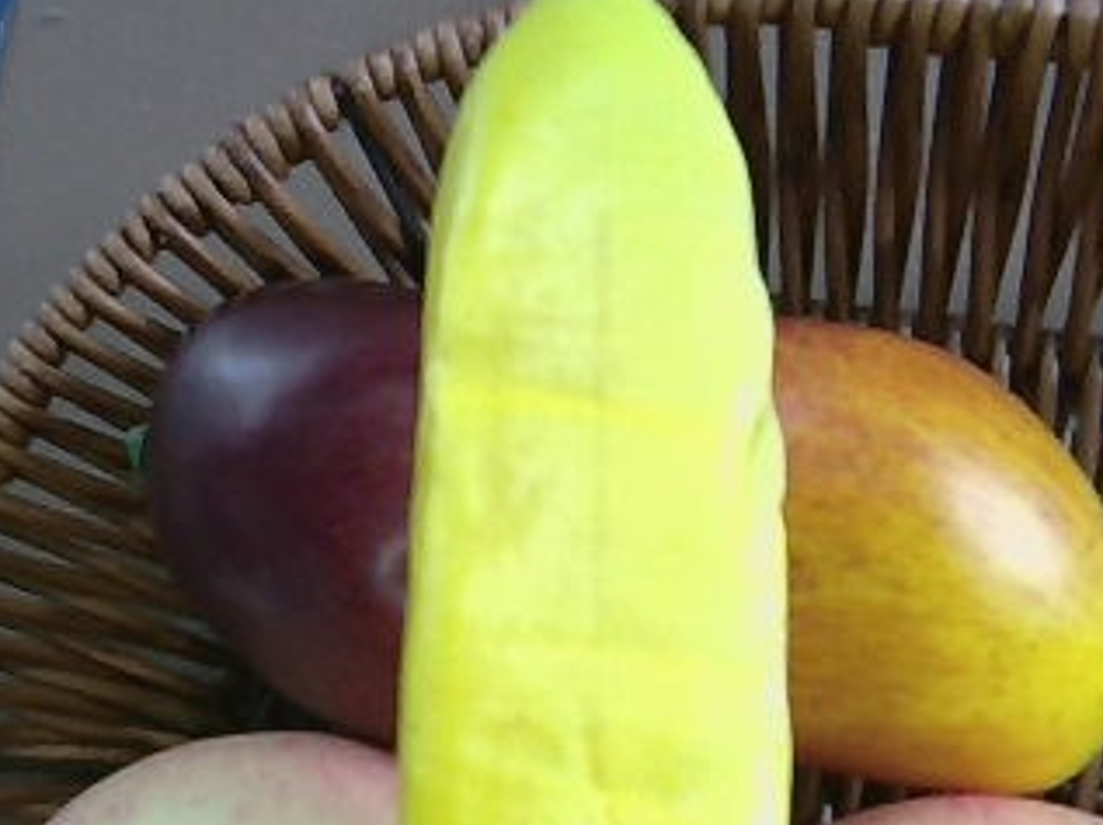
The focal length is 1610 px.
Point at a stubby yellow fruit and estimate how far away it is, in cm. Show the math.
Location: (958, 583)
Opposite edges: (950, 356), (970, 787)
Size in the image = √((970 - 950)² + (787 - 356)²) = 431 px
Physical size ≈ 4.9 cm
Distance = focal length · physical size / size in the image = 1610 · 4.9 / 431 = 18.3 cm
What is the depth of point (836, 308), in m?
0.22
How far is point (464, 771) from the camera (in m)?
0.14
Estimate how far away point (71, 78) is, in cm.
27.4
